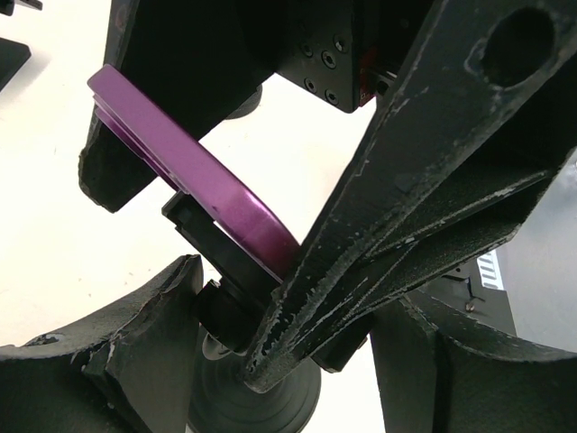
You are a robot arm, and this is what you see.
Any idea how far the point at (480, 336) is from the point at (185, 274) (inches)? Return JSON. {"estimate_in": 3.2}
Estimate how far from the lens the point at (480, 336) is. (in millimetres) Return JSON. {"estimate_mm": 76}
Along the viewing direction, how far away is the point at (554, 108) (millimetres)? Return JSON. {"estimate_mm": 71}
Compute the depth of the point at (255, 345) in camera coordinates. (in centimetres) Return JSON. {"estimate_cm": 8.4}
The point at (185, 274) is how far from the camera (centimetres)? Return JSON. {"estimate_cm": 12.0}
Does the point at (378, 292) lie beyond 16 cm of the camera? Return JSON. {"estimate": false}
